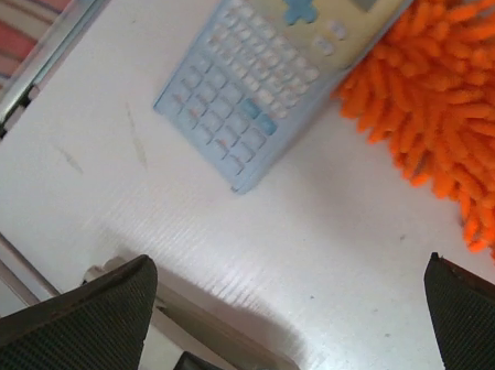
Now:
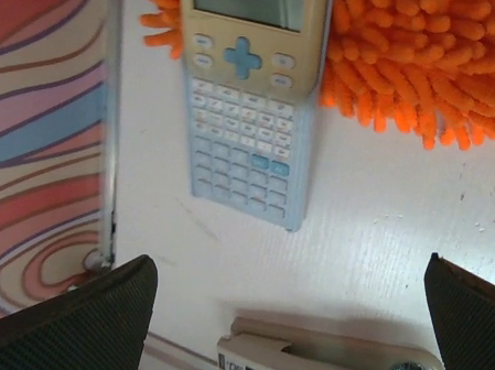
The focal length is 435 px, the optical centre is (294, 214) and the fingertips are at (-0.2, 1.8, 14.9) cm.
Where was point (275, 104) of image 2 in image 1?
[303, 62]
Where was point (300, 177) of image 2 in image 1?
[280, 142]
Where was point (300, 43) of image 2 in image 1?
[361, 22]
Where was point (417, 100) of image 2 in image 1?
[422, 129]
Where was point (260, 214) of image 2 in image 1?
[215, 160]
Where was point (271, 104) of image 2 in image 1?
[300, 60]
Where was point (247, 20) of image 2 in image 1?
out of view
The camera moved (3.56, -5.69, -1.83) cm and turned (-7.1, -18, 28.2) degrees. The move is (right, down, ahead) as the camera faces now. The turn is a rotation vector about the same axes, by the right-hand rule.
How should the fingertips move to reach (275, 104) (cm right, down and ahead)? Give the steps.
In image 1: (303, 62)
Lens distortion: small
Corrected for the turn = (303, 62) rotated by (7.1, 18, -28.2) degrees = (348, -25)
Shift in y = -25 - 104 = -129 px
Pixels from centre = -25 - 214 = -239 px
Depth = (focal length * move down - pixels from centre * move ahead) / shift = (435 * (-5.69) - (-239) * (-1.83)) / (-129) = (-2475.15 - 437.37) / (-129) = -2912.52 / (-129) = 22.6 cm
Right of the camera = (x - centre x) * depth / focal length = (275 - 294) * 22.6 / 435 = -1.0 cm
Down from the camera = (y - centre y) * depth / focal length = (104 - 214) * 22.6 / 435 = -5.7 cm
From the fingertips = (right, down, depth) - fingertips = (-1.0, -5.7, 22.6) - (-0.2, 1.8, 14.9) = (-0.8, -7.5, 7.7) cm
Between the fingers? no
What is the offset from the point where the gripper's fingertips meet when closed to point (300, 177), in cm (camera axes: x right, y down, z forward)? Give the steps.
In image 1: (280, 142)
Lens distortion: small
Corrected for the turn = (280, 142) rotated by (7.1, 18, -28.2) degrees = (367, 66)
Shift in y = 66 - 177 = -111 px
Pixels from centre = 66 - 214 = -148 px
Depth = (focal length * move down - pixels from centre * move ahead) / shift = (435 * (-5.69) - (-148) * (-1.83)) / (-111) = (-2475.15 - 270.84) / (-111) = -2745.99 / (-111) = 24.7 cm
Right of the camera = (x - centre x) * depth / focal length = (300 - 294) * 24.7 / 435 = 0.3 cm
Down from the camera = (y - centre y) * depth / focal length = (177 - 214) * 24.7 / 435 = -2.1 cm
From the fingertips = (right, down, depth) - fingertips = (0.3, -2.1, 24.7) - (-0.2, 1.8, 14.9) = (0.5, -3.9, 9.8) cm
Between the fingers? no
